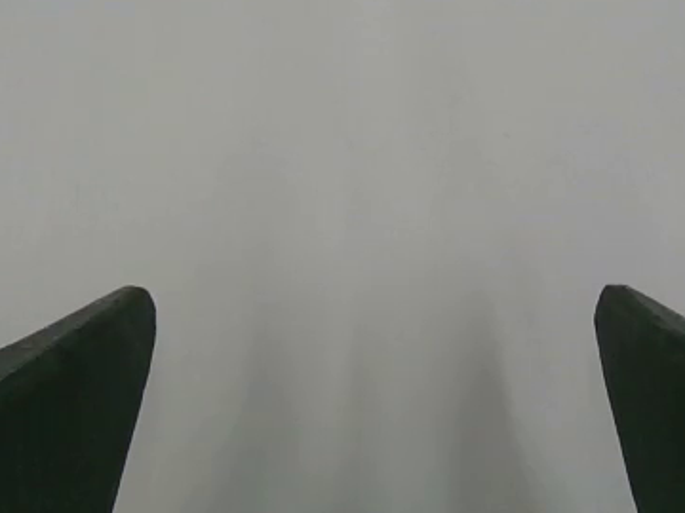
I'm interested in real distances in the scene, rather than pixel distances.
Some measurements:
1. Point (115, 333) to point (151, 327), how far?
2.3 cm
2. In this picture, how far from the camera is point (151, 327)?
15.5 cm
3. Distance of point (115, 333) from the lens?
13.3 cm
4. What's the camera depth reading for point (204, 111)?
25.7 cm
